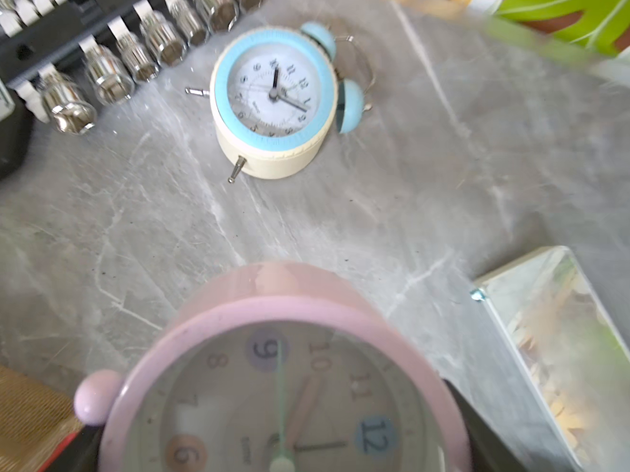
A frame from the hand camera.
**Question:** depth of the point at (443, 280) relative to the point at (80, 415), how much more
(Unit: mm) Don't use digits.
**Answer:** One hundred ninety-two millimetres.

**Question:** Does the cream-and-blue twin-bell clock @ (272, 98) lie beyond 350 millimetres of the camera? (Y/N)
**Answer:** N.

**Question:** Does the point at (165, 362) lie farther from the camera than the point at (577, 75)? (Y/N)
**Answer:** N.

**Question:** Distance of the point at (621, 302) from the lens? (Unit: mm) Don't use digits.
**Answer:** Two hundred eighty-six millimetres.

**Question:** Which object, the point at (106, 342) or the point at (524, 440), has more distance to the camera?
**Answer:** The point at (524, 440).

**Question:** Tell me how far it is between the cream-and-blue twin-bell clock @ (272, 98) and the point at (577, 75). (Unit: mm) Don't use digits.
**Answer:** Two hundred fifty-eight millimetres.

